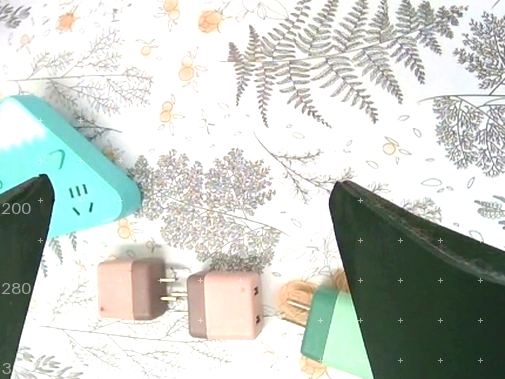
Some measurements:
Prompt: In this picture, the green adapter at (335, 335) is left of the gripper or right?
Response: I'm going with right.

